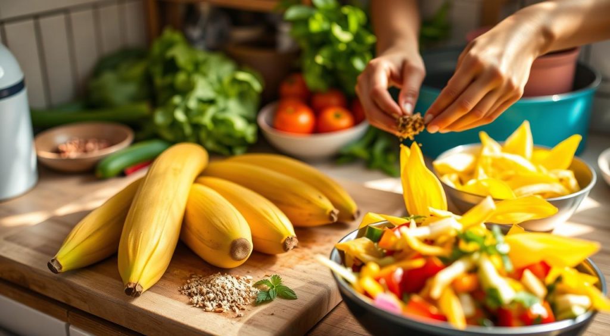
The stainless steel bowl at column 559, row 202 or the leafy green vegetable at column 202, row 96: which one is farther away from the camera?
the leafy green vegetable
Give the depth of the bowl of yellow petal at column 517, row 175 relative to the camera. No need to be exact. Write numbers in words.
one hundred eighteen centimetres
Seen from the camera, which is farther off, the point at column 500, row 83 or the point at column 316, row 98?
the point at column 316, row 98
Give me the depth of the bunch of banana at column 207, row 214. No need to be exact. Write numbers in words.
one hundred thirteen centimetres
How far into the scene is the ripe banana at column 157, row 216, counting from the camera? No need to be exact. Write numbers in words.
one hundred twelve centimetres
